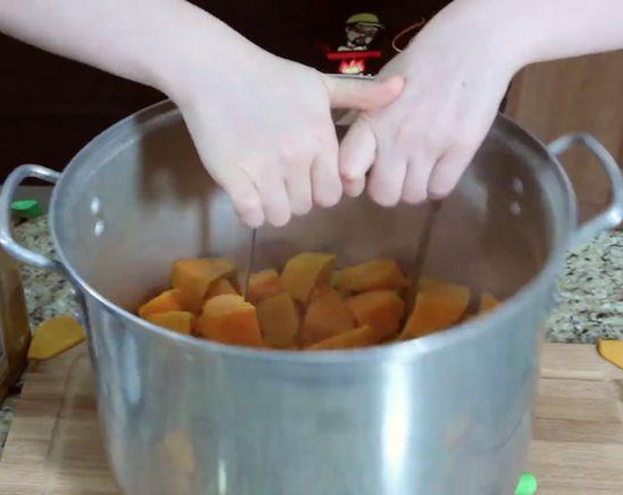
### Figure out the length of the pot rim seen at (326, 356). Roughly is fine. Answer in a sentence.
Judging from the image, the pot rim seen at (326, 356) is about 30 cm long.

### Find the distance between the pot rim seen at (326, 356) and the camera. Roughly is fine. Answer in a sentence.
The camera sees the pot rim seen at (326, 356) at a depth of 88 cm.

